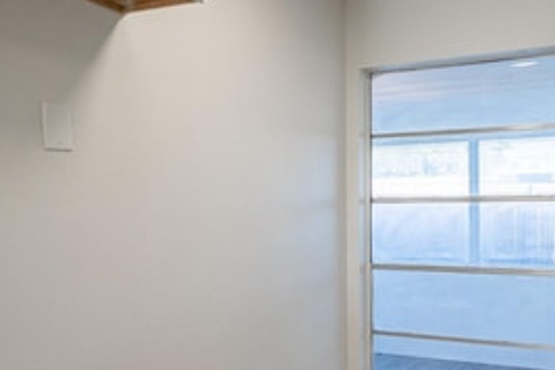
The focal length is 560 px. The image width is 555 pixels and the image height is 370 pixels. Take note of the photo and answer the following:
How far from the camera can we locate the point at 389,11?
9.62 ft

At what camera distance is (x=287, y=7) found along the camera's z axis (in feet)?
8.56

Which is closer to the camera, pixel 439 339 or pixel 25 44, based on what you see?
pixel 25 44

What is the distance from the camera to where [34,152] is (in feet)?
5.29

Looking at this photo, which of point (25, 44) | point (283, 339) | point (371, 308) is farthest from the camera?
point (371, 308)

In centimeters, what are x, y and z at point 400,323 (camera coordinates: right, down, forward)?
(67, 75, 291)

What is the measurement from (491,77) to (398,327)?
1.40 meters

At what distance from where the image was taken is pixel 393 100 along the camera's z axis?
9.85 ft

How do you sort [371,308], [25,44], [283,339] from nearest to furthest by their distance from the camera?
[25,44], [283,339], [371,308]

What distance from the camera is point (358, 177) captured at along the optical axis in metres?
2.99

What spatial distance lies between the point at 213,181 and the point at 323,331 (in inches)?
41.6

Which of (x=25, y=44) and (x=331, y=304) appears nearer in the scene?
(x=25, y=44)

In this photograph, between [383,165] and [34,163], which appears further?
[383,165]

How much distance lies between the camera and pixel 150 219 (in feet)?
6.28

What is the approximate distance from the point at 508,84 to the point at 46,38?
2020 millimetres

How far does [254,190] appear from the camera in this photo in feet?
7.72

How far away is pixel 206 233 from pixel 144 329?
41 cm

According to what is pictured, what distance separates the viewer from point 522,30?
2534mm

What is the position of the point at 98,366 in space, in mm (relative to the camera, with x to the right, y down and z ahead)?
(-498, 535, 1724)

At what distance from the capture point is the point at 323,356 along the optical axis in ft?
8.99

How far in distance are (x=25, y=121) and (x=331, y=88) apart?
1.64 meters

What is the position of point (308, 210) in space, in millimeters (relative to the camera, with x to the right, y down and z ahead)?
(170, 130, 2693)

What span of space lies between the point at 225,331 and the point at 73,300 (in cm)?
65
